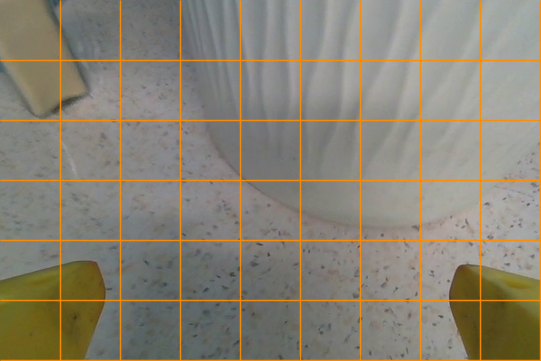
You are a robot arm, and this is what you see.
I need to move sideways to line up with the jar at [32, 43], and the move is 15 centimeters to the left.
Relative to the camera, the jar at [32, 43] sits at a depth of 21 centimeters.
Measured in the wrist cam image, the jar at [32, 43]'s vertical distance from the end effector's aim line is 4 centimeters up.
